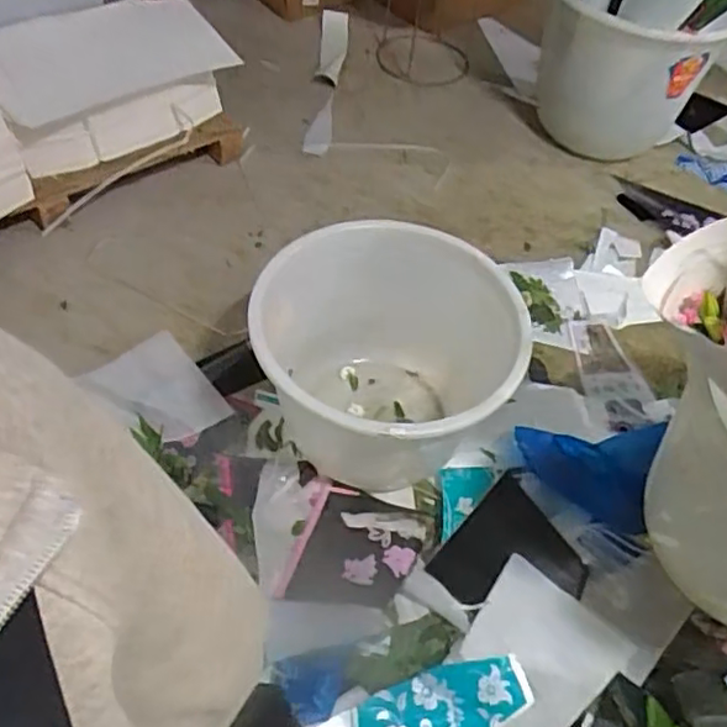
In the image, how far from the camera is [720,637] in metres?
1.507

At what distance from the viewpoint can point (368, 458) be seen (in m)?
1.530

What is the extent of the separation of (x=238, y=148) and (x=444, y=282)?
109.7 cm

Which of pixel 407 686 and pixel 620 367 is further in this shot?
pixel 620 367

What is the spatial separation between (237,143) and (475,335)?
44.61 inches

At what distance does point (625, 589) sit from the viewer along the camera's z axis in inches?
60.83

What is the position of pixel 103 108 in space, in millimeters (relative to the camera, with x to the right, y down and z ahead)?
(-733, -721, 2091)

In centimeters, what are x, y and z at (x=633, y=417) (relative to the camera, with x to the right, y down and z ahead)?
(68.1, 13.7, 184.0)

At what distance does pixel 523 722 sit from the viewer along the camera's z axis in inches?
52.31

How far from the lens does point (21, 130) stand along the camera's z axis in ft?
6.640

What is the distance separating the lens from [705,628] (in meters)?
1.515

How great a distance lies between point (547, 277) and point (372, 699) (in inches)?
51.03

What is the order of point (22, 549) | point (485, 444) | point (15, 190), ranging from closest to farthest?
point (22, 549), point (485, 444), point (15, 190)

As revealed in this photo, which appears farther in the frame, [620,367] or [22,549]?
[620,367]

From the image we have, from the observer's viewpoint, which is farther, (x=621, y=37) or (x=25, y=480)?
(x=621, y=37)

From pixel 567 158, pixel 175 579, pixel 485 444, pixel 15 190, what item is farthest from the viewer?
pixel 567 158

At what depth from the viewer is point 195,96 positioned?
2145mm

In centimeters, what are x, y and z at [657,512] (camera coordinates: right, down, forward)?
(58.6, 29.8, 146.2)

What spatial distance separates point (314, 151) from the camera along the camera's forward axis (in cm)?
246.3

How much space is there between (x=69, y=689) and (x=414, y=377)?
1637 mm

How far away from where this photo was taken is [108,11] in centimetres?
234.2

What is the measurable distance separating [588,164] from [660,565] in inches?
62.10

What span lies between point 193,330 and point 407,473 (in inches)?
28.21
